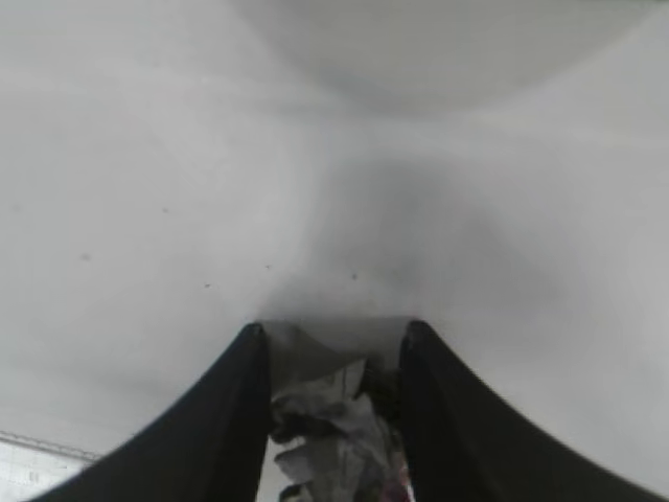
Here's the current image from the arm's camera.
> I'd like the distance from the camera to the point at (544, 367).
About 11.8 centimetres.
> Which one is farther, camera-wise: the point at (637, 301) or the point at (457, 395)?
The point at (637, 301).
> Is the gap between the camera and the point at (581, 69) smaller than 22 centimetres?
Yes.
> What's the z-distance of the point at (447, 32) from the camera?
About 10.1 centimetres.
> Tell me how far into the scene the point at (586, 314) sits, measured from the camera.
About 11.5 centimetres.
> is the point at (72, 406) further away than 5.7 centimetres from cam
Yes.
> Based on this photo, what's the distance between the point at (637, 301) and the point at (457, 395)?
About 5.6 centimetres.
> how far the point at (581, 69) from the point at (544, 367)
About 6.5 centimetres.
